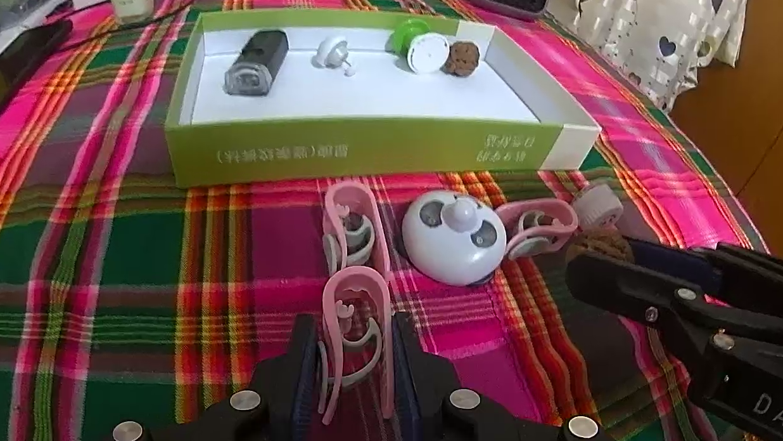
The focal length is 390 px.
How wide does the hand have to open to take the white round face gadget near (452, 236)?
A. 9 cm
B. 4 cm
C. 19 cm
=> B
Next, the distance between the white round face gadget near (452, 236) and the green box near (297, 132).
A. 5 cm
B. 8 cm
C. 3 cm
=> B
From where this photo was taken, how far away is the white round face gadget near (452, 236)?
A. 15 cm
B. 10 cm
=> A
